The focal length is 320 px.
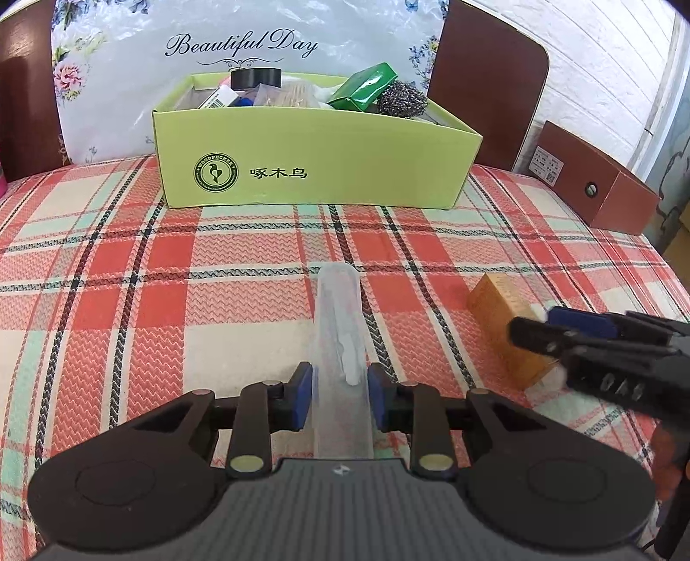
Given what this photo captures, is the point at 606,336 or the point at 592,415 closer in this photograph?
the point at 606,336

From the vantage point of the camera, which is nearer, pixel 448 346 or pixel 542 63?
pixel 448 346

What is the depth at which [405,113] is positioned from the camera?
0.869ft

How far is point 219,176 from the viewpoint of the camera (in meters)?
0.23

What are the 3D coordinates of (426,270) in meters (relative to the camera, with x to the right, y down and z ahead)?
(0.067, -0.017, 0.244)

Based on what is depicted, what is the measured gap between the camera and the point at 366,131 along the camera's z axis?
0.753ft

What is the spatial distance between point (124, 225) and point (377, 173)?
0.721ft

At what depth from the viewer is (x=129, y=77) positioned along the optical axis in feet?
0.80

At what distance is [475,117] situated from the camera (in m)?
0.40

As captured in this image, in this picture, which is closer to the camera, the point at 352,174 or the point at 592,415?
the point at 592,415

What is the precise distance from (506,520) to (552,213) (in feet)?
1.53

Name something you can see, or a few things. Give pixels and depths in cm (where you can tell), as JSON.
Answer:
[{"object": "clear plastic tube case", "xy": [339, 328]}, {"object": "tabletop", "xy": [130, 268], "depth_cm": 19.1}]

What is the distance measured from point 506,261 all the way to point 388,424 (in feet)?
0.80

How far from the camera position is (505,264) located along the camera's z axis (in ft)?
0.91

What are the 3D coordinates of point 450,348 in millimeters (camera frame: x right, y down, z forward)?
(70, 36, 195)

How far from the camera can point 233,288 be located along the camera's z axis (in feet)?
0.65

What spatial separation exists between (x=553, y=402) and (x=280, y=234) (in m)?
0.24

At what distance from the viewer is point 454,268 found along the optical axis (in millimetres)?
253
